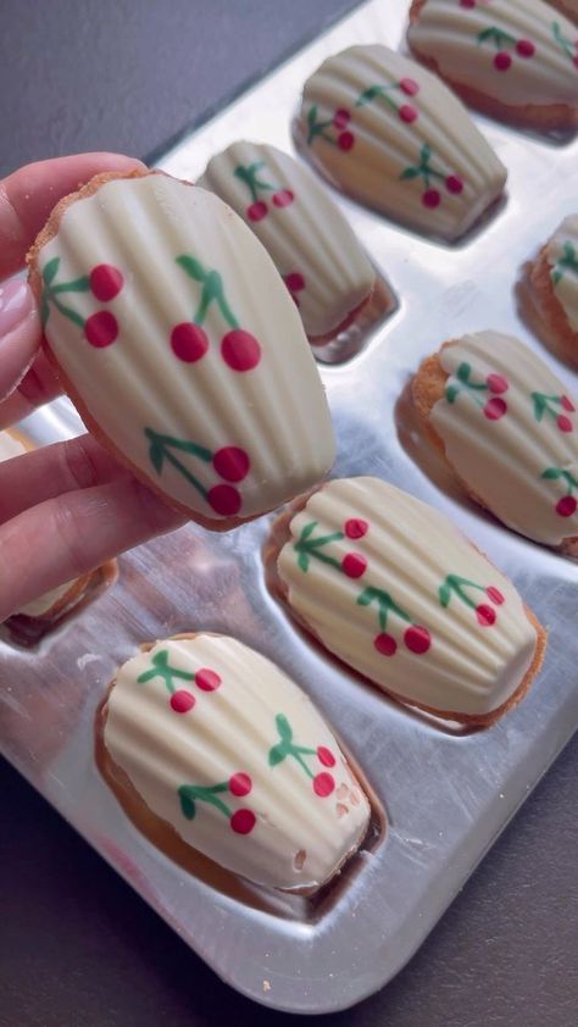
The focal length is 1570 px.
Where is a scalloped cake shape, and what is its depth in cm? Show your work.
Location: (183, 347)
Edges: (85, 188), (278, 503)
Apparent span = sqrt((278 - 85)^2 + (503 - 188)^2) = 369 px
Real span ≈ 7.2 cm
Depth = focal length * real span / apparent span = 1570 * 7.2 / 369 = 30.6 cm
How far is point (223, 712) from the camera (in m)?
0.359
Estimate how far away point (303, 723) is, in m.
0.366
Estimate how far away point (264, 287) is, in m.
0.311
